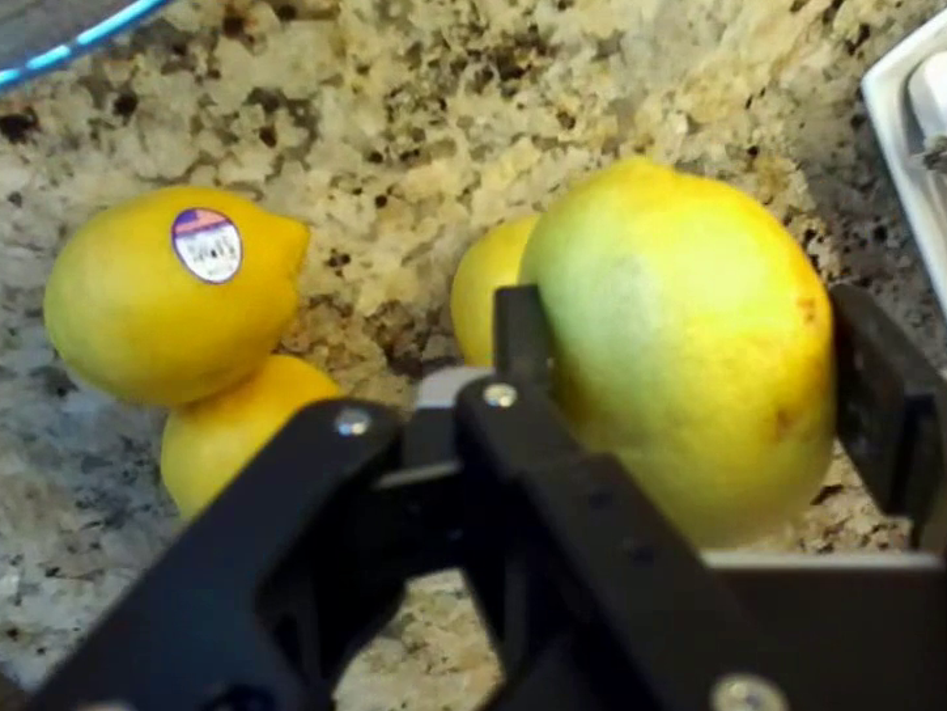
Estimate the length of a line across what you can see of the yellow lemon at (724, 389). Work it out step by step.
True span ≈ 6.8 cm
Opposite edges: (573, 188), (810, 504)
Span in the image = √((810 − 573)² + (504 − 188)²) = 395 px
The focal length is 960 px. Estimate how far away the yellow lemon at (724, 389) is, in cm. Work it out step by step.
Depth = focal length × true span ÷ span in the image = 960 × 6.8 ÷ 395 = 16.5 cm
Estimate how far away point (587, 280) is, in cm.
15.9
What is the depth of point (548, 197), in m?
0.329
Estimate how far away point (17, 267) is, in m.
0.278
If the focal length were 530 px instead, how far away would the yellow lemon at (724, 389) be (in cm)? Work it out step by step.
Depth = focal length × true span ÷ span in the image = 530 × 6.8 ÷ 395 = 9.1 cm
